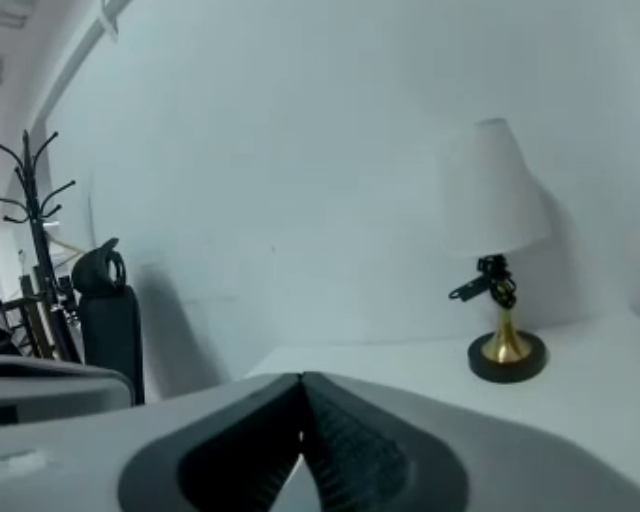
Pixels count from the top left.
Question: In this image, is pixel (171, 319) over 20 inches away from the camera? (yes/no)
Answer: Yes.

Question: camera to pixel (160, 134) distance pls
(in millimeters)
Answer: From the viewpoint of this photo, pixel (160, 134) is 802 millimeters away.

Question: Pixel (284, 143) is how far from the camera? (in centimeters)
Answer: The camera sees pixel (284, 143) at a depth of 63.1 centimeters.

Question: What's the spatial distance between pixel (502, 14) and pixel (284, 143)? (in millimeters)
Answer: The direct distance between pixel (502, 14) and pixel (284, 143) works out to 541 millimeters.

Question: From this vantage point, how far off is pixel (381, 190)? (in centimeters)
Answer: Measured from the camera, pixel (381, 190) is 56.7 centimeters away.

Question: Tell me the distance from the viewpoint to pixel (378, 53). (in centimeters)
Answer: Pixel (378, 53) lies at roughly 49.8 centimeters from the camera.

